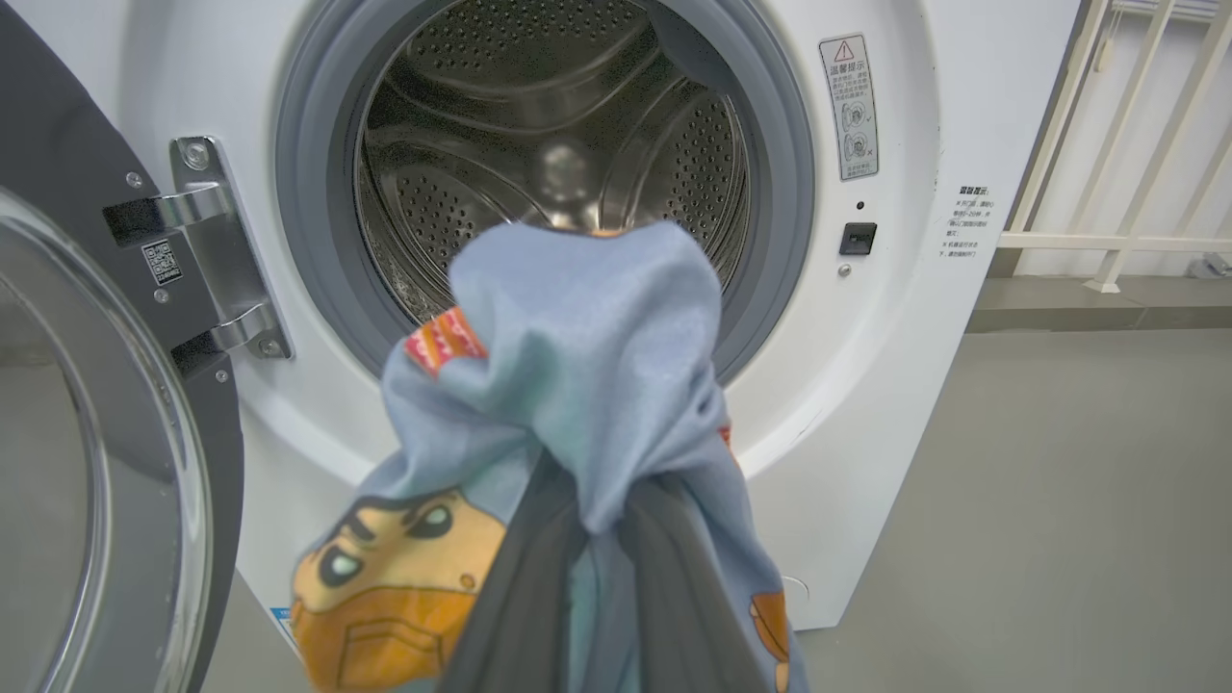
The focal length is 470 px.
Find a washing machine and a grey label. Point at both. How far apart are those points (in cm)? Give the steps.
Washing machine: pixel (896, 385), depth ~ 35.2 cm
Grey label: pixel (849, 107), depth ~ 27.2 cm
Offset across the image ~ 18.6 cm
Depth offset = 35.2 - 27.2 = 8.0 cm
Distance = sqrt(offset across the image**2 + depth offset**2) = sqrt(18.6**2 + 8.0**2) = 20.2 cm
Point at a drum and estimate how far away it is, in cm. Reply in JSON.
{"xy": [550, 144], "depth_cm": 55.4}
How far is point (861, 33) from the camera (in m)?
0.25
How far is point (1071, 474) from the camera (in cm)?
73.8
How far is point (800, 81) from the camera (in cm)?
26.4
